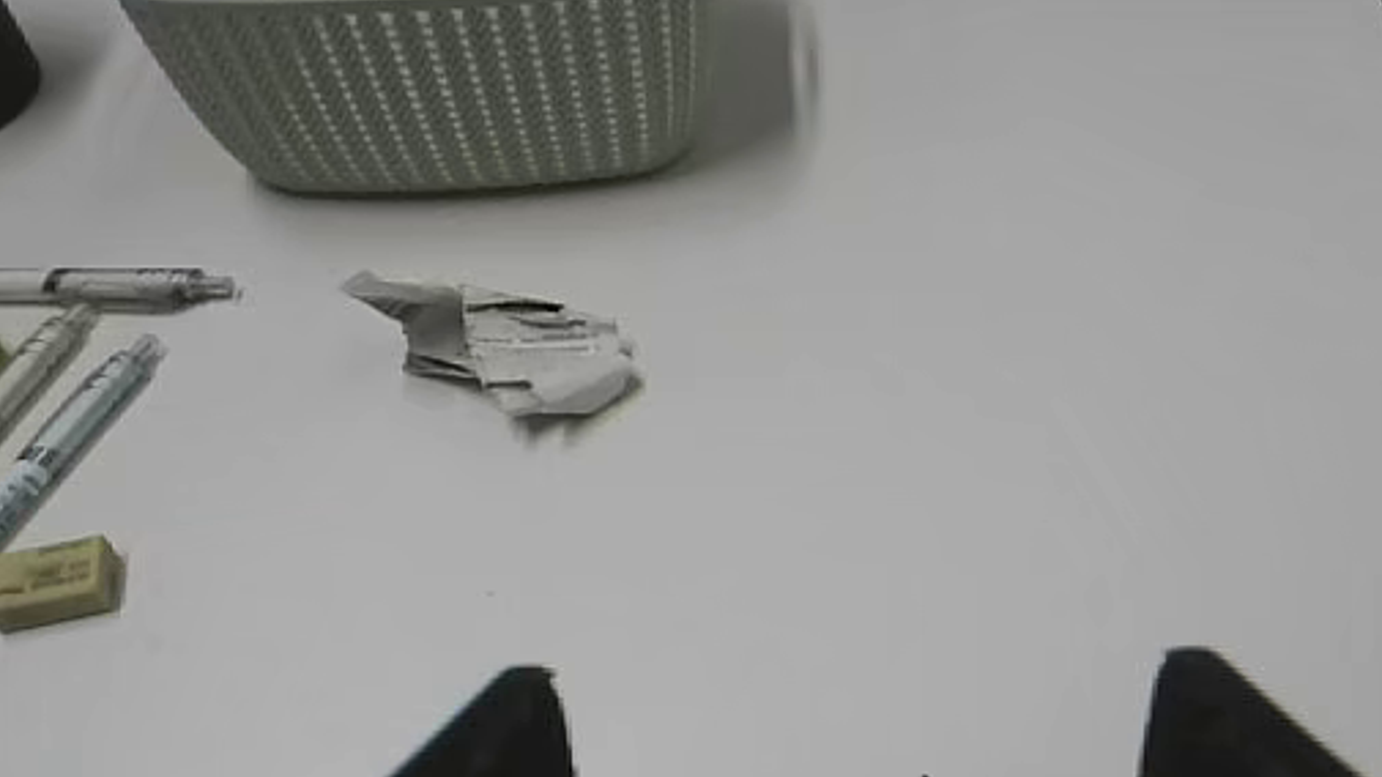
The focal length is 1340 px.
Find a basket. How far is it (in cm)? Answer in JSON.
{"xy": [368, 31], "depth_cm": 43.9}
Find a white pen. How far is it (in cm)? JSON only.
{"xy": [53, 346], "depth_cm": 45.1}
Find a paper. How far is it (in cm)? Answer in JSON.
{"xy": [545, 359], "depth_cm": 43.7}
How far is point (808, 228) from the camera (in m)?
0.49
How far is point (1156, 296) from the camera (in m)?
0.47
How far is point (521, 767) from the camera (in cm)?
10.2
